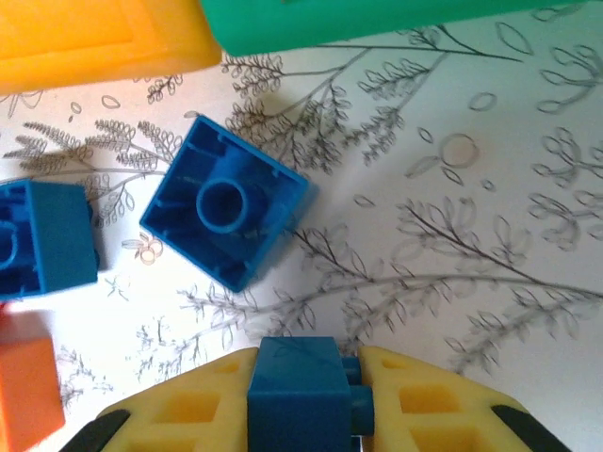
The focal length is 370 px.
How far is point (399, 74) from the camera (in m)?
0.099
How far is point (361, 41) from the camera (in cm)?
10.1
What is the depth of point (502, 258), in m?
0.095
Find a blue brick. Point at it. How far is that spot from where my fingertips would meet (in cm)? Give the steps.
Where the fingertips would meet: at (308, 365), depth ≈ 9.3 cm
Blue brick: at (296, 390), depth ≈ 6.9 cm
Forward = object depth − fingertip depth = 6.9 − 9.3 = -2.4 cm
Right of the fingertips ≈ -0.3 cm
Down from the fingertips ≈ -0.4 cm
Distance = √(forward² + right² + down²) = √((-2.4)² + (-0.3)² + (-0.4)²) = 2.5 cm
